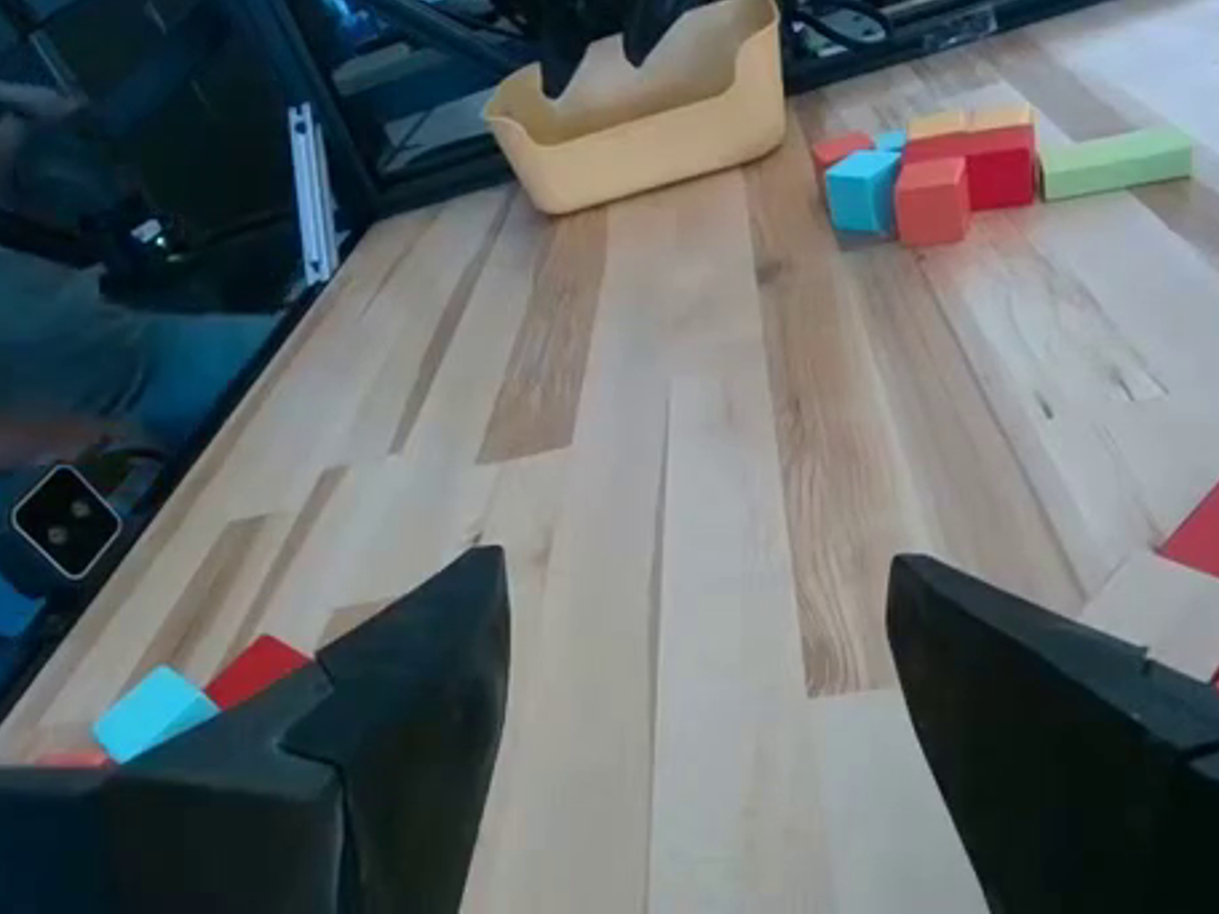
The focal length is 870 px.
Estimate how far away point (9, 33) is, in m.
0.759
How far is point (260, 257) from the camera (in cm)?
86.3
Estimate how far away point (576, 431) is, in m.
0.386
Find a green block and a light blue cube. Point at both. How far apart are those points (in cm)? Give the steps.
Green block: at (1108, 164), depth ≈ 40.2 cm
Light blue cube: at (864, 175), depth ≈ 43.5 cm
Difference across the image ≈ 10.6 cm
Depth difference = 43.5 − 40.2 = 3.3 cm
Distance = √(difference across the image² + depth difference²) = √(10.6² + 3.3²) = 11.1 cm
